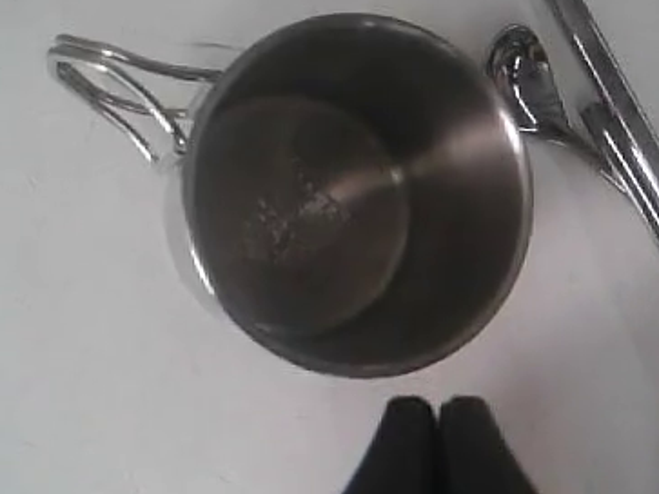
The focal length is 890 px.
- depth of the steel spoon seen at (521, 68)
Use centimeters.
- 29.5 cm
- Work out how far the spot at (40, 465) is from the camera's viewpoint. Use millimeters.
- 258 mm
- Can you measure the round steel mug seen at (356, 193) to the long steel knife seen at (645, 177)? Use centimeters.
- 10.4 cm
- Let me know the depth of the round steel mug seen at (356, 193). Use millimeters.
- 278 mm
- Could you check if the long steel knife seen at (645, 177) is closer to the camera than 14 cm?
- no
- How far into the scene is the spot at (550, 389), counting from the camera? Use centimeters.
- 29.8 cm
